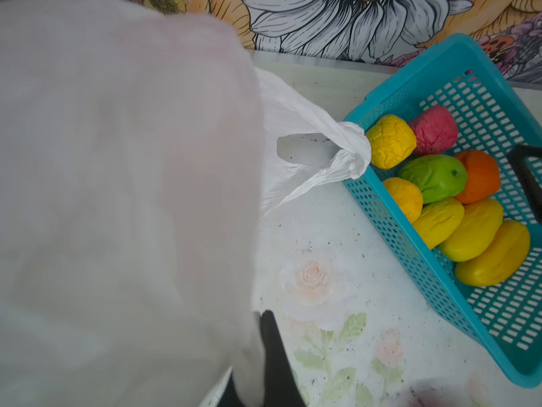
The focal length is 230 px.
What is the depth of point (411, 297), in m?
0.355
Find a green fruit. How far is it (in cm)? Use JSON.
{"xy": [438, 173], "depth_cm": 31.7}
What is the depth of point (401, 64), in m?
0.434
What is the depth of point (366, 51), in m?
0.404
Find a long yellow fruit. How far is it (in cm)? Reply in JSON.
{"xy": [490, 269], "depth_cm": 33.6}
